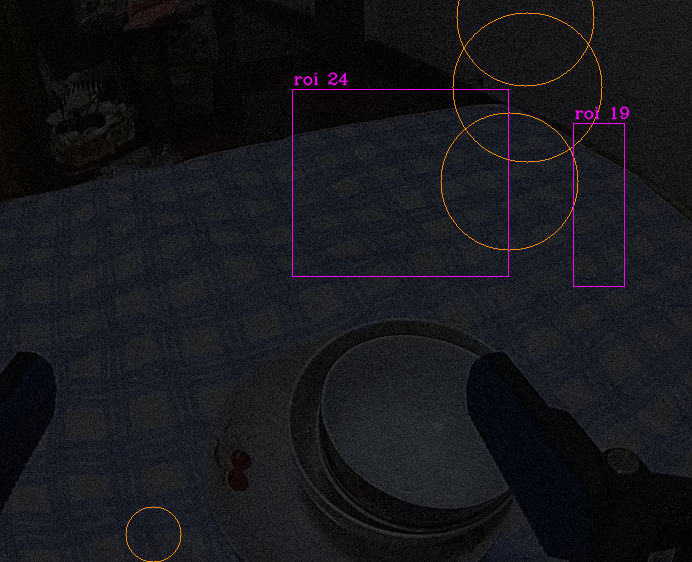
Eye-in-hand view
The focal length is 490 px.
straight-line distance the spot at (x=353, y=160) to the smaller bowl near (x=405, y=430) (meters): 0.394
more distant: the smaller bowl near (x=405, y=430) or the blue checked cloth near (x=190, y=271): blue checked cloth
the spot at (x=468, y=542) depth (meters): 0.250
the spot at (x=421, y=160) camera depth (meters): 0.587
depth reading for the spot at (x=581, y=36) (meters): 1.255
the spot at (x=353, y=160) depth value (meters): 0.587
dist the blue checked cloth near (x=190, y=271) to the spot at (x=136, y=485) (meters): 0.203
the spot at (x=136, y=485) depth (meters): 0.283
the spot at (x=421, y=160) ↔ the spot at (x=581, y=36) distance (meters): 1.095
